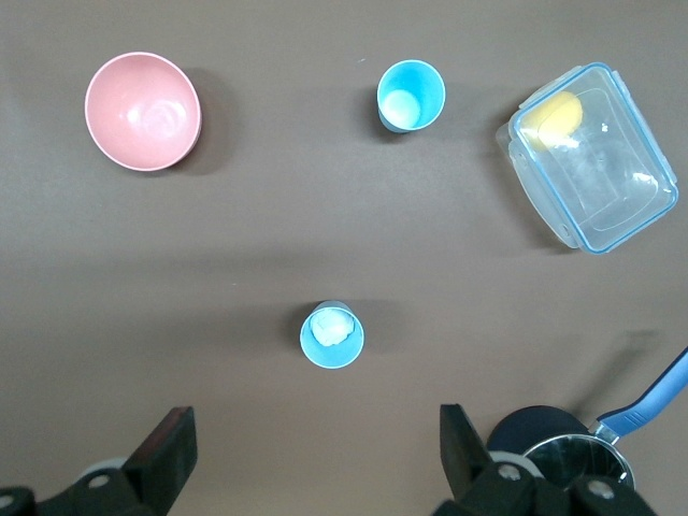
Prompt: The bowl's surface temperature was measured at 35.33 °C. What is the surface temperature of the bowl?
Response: The bowl's surface temperature is 35.33 °C.

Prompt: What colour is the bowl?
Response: Pink

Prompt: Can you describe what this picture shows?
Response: Seen from above, a bowl, two cups, a clear lidded container with something yellow inside and a pan with a handle sit on a plain grey-brown surface, with dark gripper parts at the bottom edge.

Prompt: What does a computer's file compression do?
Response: It encodes data so that a file takes up less storage space.

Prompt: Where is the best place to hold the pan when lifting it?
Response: By its long handle

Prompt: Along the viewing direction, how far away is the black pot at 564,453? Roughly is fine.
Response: It's 0.54 m away.

